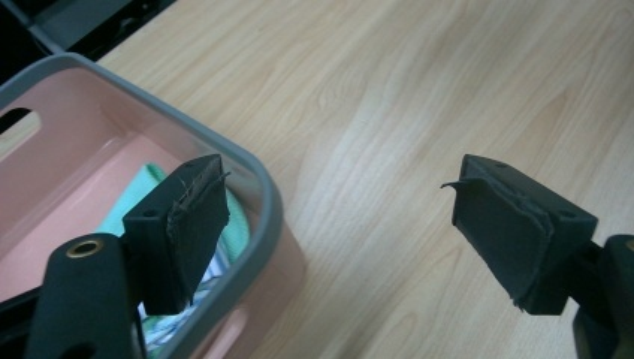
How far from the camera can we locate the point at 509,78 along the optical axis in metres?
0.253

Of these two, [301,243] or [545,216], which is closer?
[545,216]

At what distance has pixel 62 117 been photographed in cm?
28.0

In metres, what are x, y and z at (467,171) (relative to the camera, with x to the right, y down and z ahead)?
(0.046, -0.003, 0.099)

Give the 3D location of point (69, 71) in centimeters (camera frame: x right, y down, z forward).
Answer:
(-20.3, -8.9, 26.4)

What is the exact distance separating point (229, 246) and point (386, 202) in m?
0.110

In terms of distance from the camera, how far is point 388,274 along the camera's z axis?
199 mm

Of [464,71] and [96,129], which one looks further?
[96,129]

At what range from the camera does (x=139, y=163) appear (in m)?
0.293

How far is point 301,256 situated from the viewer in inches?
8.32

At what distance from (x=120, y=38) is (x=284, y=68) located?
1923 millimetres

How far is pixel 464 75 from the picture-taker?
0.265 metres

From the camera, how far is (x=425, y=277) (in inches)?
7.60

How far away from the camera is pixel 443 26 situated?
30.1 centimetres

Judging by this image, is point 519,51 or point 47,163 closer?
point 519,51

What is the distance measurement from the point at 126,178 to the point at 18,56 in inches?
65.57

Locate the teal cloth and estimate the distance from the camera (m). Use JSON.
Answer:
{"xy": [145, 180], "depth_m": 0.232}

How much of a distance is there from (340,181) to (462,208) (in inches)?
5.60
